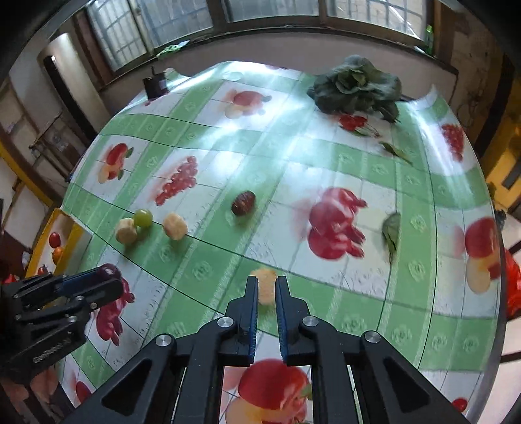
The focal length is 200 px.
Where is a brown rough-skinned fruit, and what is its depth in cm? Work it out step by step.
Position in the image: (243, 204)
Edges: (235, 214), (252, 192)
Span in pixels = sqrt((252 - 235)^2 + (214 - 192)^2) = 28 px
Real span ≈ 3.0 cm
Distance = focal length * real span / span in pixels = 200 * 3.0 / 28 = 21.4 cm
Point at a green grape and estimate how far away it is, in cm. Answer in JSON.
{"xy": [143, 215], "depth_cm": 21.7}
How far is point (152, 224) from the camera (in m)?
0.232
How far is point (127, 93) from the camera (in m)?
1.126
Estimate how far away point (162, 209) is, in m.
0.240
